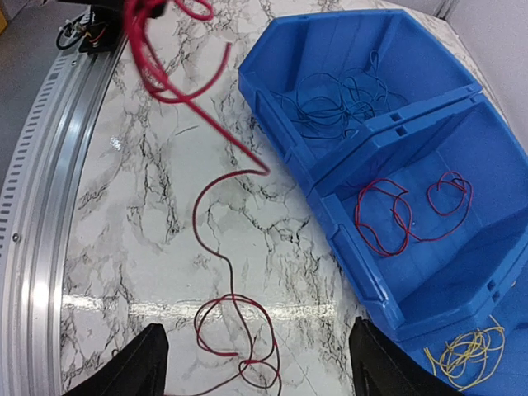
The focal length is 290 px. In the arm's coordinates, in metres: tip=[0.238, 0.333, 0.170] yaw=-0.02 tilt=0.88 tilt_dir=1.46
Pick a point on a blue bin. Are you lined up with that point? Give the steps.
Blue bin: at (301, 47)
Where the gripper would land if lowered straight down: (241, 325)
Gap right in the image ≈ 0.059 m
Gap up in the image ≈ 0.270 m
Image right, in the arm's axes = (cos(yaw), sin(yaw)) = (cos(-0.02), sin(-0.02)) = (1.000, -0.020)
Image up, in the arm's axes = (-sin(yaw), cos(yaw)) = (0.020, 1.000)
Move = gap right × image right + gap up × image up = 0.059 × (1.000, -0.020) + 0.270 × (0.020, 1.000) = (0.064, 0.269) m
Goal = tip + move = (0.238, 0.333) + (0.064, 0.269) = (0.302, 0.602) m
Distance to move = √(0.064² + 0.269²) = 0.277 m
Lined up (within 0.02 m)? 0.277 ≥ 0.02, so no
